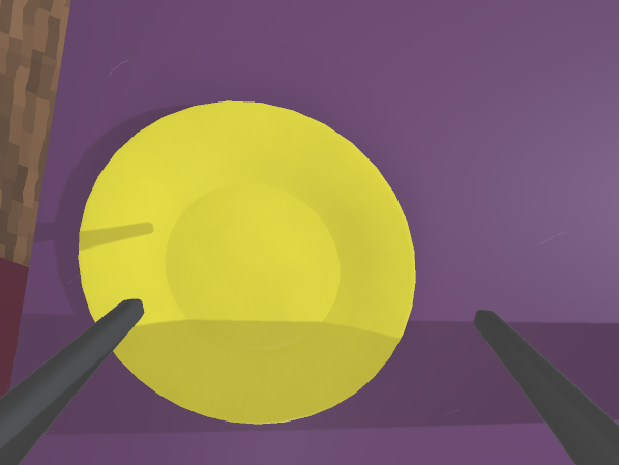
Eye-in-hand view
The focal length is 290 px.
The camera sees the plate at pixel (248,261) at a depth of 218 millimeters.
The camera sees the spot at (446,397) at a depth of 237 millimeters.
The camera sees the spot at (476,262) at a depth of 212 millimeters.
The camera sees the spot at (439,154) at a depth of 198 millimeters.
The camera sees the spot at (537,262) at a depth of 210 millimeters.
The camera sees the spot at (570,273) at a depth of 210 millimeters.
